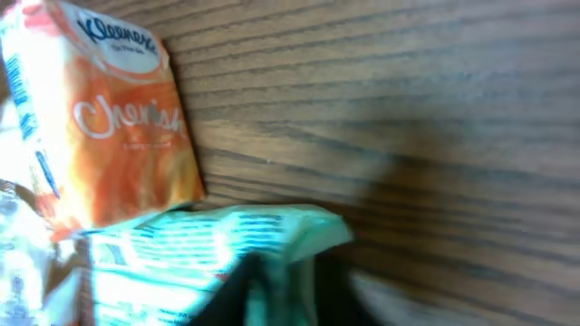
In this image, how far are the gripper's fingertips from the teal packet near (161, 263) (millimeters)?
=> about 60 mm
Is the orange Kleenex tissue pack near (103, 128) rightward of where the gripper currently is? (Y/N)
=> N
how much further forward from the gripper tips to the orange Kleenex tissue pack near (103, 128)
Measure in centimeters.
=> about 1.6 cm
